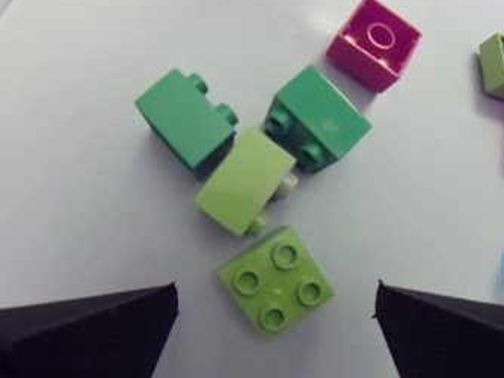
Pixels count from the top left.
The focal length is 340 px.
> How do I get the lime brick at (276, 278) to the location of the tilted brick at (246, 182)? Answer in camera directions: left/right, up/down, forward/back.
A. left 1.0 cm, up 3.4 cm, back 1.1 cm
B. left 1.0 cm, down 3.4 cm, back 1.1 cm
A
> With the gripper camera view in mind, would the tilted brick at (246, 182) be narrower than 0.9 cm?
A. Yes
B. No
B
> Would you say the lime brick at (276, 278) is wider than 6 cm?
A. No
B. Yes
A
